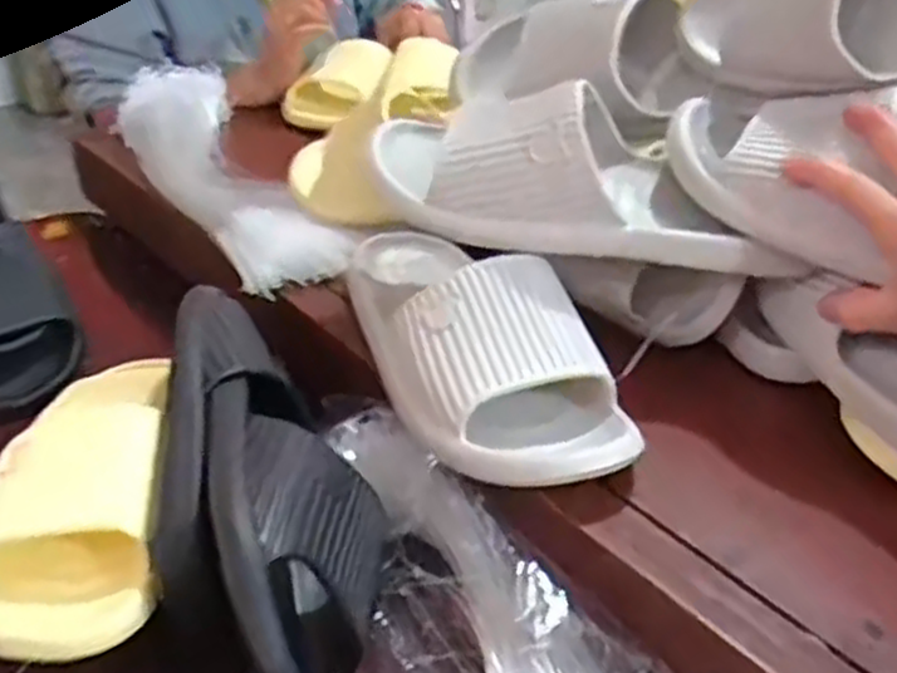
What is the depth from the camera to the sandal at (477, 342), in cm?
58.2
